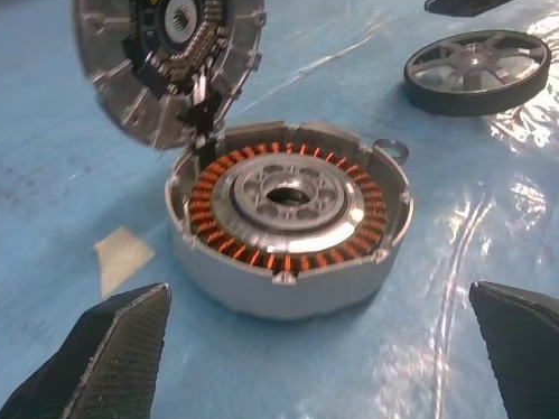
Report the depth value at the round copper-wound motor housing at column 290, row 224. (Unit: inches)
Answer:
6.4 in
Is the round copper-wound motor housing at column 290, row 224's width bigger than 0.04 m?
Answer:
yes
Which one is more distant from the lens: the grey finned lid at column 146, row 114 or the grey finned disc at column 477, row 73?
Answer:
the grey finned disc
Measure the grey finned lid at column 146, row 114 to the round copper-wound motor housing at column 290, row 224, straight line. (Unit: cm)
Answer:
6.5 cm
